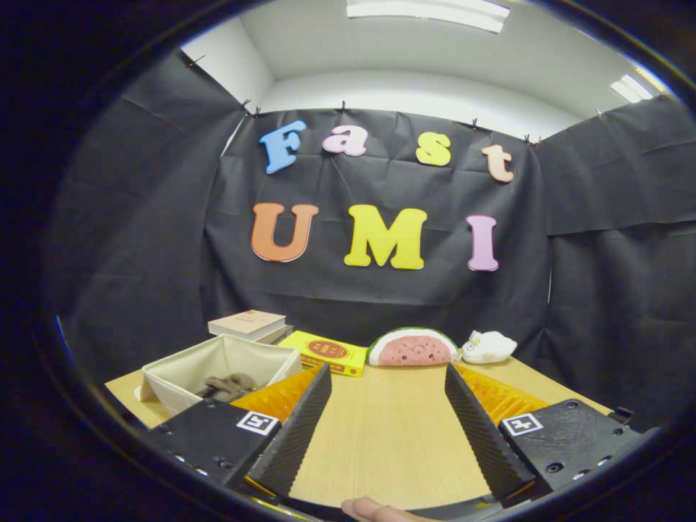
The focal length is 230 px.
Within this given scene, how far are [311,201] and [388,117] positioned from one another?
73.1cm

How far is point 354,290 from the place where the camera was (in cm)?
103.3

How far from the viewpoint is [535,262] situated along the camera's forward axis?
0.887m

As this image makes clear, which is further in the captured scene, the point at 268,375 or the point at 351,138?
the point at 351,138

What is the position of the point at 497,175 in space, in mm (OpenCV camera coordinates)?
(772, -548, 984)

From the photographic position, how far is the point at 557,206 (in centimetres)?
81.4

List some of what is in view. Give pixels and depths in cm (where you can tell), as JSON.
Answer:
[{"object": "yellow book", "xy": [328, 353], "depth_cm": 65.4}, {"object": "beige fabric box", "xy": [177, 366]}, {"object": "small white plush", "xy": [488, 347], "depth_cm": 60.3}, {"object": "bare wooden table", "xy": [391, 442]}, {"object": "watermelon-slice plush", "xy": [412, 349], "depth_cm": 65.3}]

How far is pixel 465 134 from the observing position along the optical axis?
1.048m

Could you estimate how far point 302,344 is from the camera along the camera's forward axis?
688 millimetres

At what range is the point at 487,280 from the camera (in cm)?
95.7

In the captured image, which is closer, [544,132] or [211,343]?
[211,343]

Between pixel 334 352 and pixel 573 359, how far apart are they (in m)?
1.072

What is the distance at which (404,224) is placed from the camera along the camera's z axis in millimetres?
1037

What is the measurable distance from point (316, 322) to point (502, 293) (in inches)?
35.43

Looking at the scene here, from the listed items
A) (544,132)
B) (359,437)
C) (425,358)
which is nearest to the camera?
(359,437)

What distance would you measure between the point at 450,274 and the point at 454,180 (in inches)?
21.82

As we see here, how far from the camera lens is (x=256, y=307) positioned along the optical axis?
1.061 m

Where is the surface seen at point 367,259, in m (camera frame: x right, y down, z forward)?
(0.088, -0.006, 1.043)
